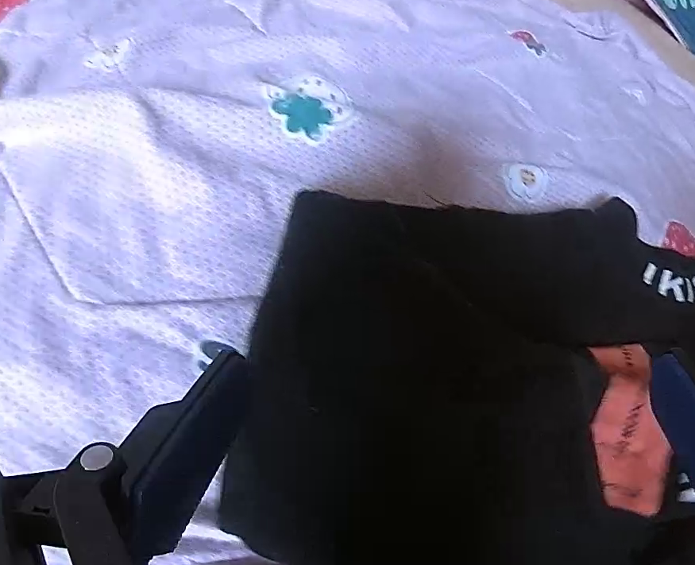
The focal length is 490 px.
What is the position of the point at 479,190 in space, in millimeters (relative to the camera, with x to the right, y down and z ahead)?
(82, -58, 294)

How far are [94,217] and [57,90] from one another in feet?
0.298

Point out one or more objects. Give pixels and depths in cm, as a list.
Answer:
- lilac bed cover (132,162): 23.1 cm

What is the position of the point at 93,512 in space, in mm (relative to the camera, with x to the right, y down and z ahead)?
(-40, 35, 62)

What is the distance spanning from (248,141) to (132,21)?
161 millimetres

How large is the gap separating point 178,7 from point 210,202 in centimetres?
20.2

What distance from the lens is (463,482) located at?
0.170 metres

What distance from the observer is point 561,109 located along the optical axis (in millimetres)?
379

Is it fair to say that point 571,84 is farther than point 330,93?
Yes

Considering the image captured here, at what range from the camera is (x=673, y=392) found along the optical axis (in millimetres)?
85

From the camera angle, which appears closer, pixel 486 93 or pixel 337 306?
pixel 337 306

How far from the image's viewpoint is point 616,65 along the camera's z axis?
48.1 centimetres

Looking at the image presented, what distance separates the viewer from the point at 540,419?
0.190m

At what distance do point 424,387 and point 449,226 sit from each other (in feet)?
0.330

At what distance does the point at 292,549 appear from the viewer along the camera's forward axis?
0.149 metres

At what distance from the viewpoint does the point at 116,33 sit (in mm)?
287

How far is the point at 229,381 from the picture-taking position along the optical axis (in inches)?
4.16

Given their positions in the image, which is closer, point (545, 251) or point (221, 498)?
point (221, 498)
